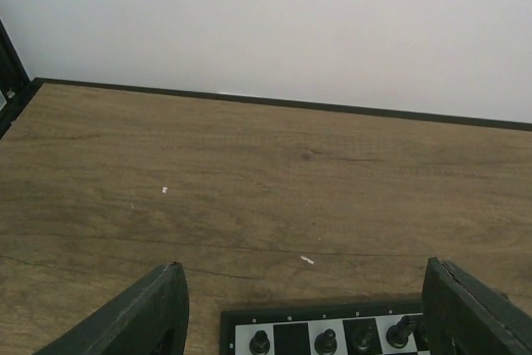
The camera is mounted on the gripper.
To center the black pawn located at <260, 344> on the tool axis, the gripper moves 1.5 in to the left and 8.9 in down.
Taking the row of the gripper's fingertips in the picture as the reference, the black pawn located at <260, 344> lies below it.
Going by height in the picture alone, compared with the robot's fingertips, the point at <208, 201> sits higher.
